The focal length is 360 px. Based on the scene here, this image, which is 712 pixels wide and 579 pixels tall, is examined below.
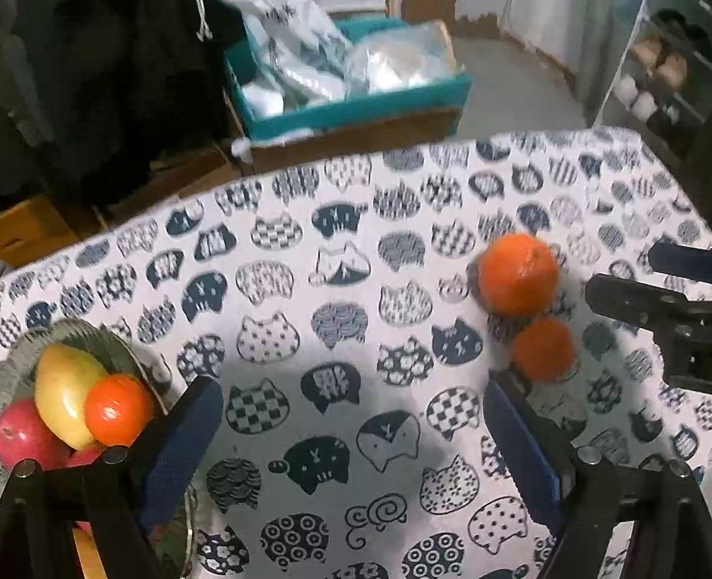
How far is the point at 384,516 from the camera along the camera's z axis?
188 mm

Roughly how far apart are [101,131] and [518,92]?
4.439ft

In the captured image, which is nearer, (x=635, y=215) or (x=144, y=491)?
(x=144, y=491)

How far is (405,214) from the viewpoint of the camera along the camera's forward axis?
0.308 metres

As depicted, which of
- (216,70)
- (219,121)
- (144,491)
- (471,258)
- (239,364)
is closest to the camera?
(144,491)

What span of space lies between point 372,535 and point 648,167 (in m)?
0.532

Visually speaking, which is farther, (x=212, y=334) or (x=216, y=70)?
(x=216, y=70)

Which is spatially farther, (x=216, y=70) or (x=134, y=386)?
(x=216, y=70)

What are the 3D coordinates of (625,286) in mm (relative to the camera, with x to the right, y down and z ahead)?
(115, -1, 123)

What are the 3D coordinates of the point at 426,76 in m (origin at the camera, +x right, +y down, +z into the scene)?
(0.111, -0.332, 0.485)

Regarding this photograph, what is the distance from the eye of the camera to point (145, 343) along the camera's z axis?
245mm

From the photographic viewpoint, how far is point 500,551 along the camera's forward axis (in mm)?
173

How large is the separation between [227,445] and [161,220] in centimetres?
20.6

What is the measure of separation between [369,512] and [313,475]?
0.137 ft

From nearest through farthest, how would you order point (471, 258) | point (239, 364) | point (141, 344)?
point (239, 364), point (141, 344), point (471, 258)

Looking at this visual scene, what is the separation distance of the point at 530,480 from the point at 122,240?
338mm

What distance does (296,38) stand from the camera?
1.360ft

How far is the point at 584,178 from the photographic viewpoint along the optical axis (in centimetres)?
34.0

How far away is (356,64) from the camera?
461mm

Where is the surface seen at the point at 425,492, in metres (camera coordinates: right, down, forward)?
(0.044, 0.129, 0.200)

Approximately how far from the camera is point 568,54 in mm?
1195

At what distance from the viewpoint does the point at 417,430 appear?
0.222 m

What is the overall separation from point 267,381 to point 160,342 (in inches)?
3.73
